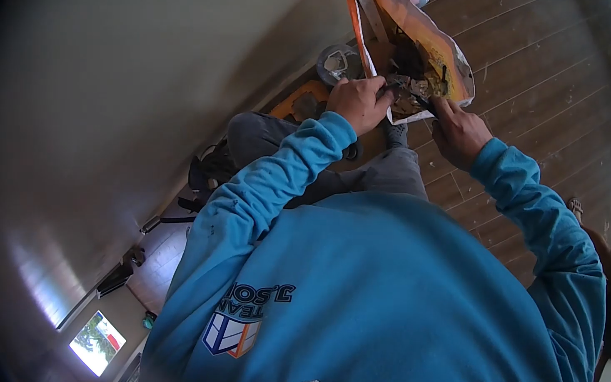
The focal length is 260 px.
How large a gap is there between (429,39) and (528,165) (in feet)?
1.69

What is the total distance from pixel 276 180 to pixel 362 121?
14.5 cm

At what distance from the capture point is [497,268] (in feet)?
0.74

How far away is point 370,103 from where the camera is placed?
1.128 ft

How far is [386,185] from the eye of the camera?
568mm

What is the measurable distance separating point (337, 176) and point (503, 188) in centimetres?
39.9

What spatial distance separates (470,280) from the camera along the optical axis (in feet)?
0.70

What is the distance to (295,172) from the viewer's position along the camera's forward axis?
0.34 meters

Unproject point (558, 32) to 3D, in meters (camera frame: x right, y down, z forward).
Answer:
(1.299, -0.866, 0.632)

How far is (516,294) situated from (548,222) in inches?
4.62

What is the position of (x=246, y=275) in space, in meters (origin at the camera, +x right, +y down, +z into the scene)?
(-0.064, 0.087, 0.252)

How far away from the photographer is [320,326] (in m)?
0.19

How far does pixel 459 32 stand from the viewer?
0.86m

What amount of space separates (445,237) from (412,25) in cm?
61.8

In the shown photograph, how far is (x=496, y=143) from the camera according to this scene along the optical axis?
0.28m

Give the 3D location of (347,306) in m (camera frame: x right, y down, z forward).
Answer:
(0.033, 0.100, 0.203)

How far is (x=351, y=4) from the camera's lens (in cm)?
47.2

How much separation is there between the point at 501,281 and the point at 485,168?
0.525 feet
